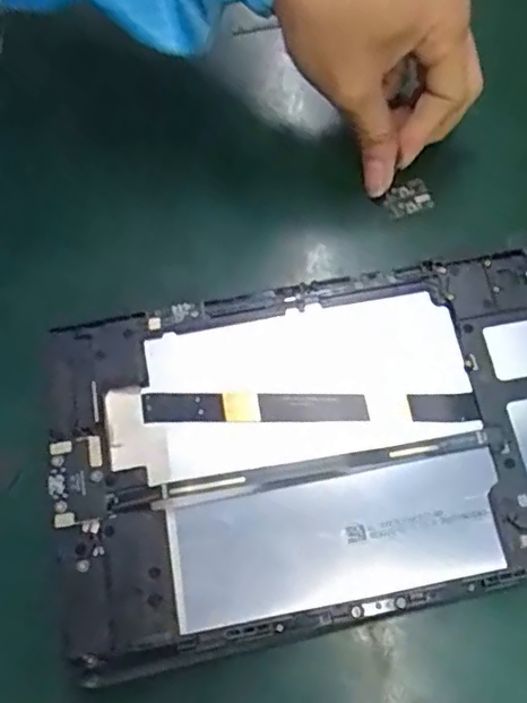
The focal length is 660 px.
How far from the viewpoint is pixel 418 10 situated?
11.67 inches

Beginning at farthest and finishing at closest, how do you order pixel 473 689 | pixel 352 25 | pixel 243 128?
pixel 243 128
pixel 352 25
pixel 473 689

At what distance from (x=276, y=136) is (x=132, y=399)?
0.19m

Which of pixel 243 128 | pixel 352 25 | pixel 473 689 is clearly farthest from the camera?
pixel 243 128

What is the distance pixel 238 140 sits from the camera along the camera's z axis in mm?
405

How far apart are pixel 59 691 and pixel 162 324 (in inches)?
6.25

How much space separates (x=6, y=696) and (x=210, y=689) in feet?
0.27

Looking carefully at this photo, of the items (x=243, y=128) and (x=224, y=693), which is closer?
(x=224, y=693)

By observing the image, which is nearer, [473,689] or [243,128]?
[473,689]

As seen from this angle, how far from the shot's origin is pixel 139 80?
1.374 feet

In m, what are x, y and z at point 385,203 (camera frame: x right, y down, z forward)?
(0.064, -0.073, 0.349)

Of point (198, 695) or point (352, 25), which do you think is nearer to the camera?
point (198, 695)

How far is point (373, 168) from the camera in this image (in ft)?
1.12

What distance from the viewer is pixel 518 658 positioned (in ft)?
0.81

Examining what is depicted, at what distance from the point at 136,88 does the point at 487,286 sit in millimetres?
241

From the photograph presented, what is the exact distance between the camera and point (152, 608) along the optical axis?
24.5 centimetres

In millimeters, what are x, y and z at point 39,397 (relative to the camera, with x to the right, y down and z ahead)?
(-96, 23, 301)

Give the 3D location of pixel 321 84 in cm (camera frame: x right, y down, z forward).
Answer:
(2.9, -11.8, 32.4)

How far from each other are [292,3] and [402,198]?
97 millimetres

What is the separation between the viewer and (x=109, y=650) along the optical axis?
0.24 m

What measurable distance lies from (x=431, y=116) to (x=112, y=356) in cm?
18.4

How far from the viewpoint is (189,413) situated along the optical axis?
286mm

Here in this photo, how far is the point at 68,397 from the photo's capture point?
11.63 inches
